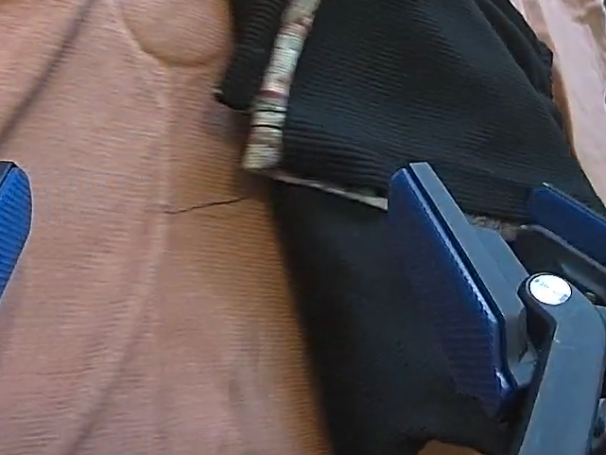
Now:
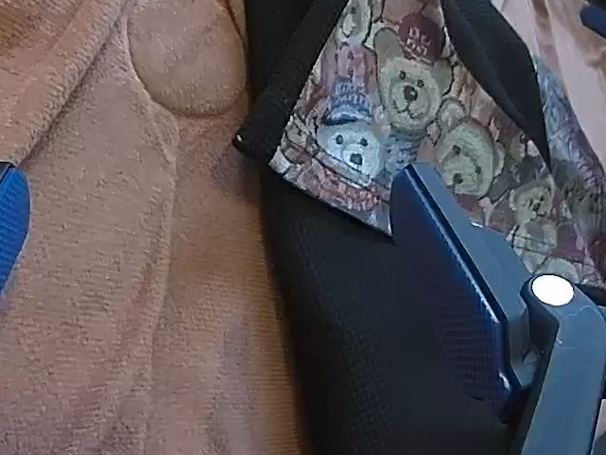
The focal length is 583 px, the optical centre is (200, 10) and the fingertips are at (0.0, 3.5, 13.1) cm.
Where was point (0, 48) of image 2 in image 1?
out of view
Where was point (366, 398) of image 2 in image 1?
[373, 336]
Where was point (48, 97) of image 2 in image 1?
[42, 45]
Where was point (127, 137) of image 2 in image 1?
[119, 85]
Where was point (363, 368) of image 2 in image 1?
[367, 306]
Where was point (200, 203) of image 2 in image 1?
[194, 148]
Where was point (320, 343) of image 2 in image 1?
[325, 286]
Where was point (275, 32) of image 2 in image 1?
out of view
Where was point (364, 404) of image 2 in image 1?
[372, 342]
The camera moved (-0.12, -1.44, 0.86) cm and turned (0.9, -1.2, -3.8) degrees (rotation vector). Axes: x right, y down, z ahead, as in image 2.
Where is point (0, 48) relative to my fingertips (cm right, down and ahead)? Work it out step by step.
In image 1: out of view, so can't triangulate
Depth by eye ≈ 16.2 cm
Right of the camera ≈ -5.8 cm
Down from the camera ≈ 1.1 cm
From the fingertips = (right, down, depth) - fingertips = (-5.8, 1.1, 16.2) - (0.0, 3.5, 13.1) = (-5.8, -2.4, 3.1) cm
Between the fingers? no
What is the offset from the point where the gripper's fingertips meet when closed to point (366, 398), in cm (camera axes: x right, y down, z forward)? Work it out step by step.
In image 1: (373, 336)
Lens distortion: too large to triangulate
Depth by eye ≈ 16.2 cm
Right of the camera ≈ 5.7 cm
Down from the camera ≈ 13.3 cm
From the fingertips = (right, down, depth) - fingertips = (5.7, 13.3, 16.2) - (0.0, 3.5, 13.1) = (5.7, 9.8, 3.1) cm
Between the fingers? no
